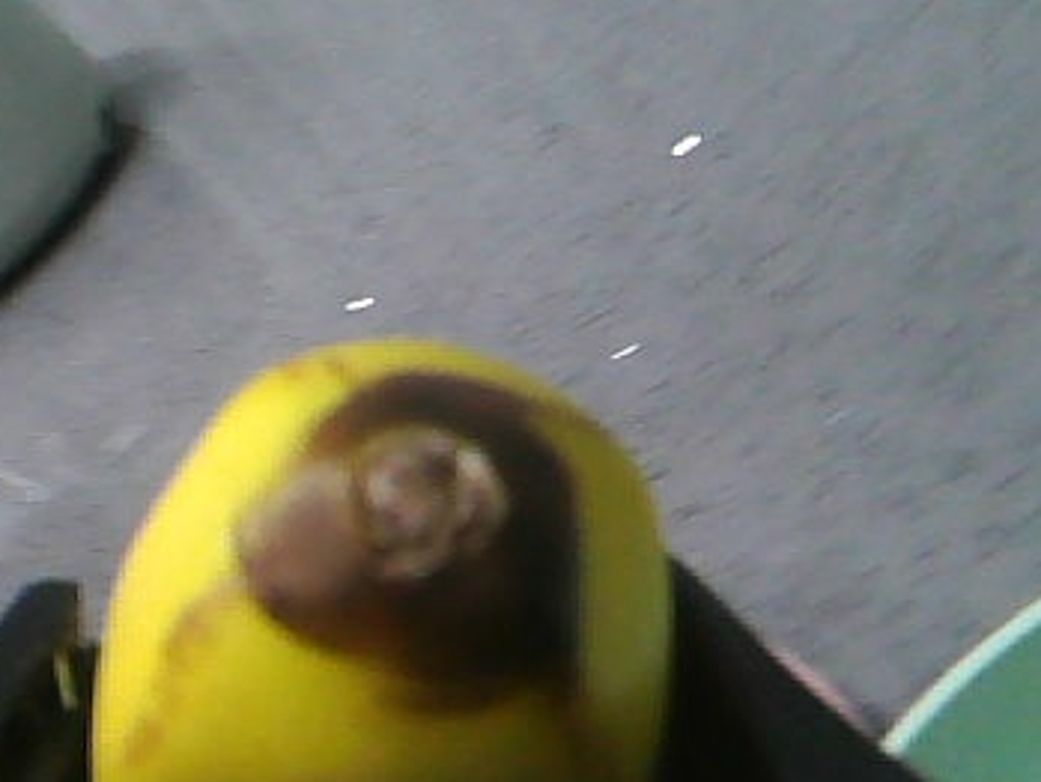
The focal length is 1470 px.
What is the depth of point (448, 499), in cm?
7.9
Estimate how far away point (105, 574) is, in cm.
60.4
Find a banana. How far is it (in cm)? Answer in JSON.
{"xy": [380, 699], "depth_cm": 7.7}
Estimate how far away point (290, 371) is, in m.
0.092
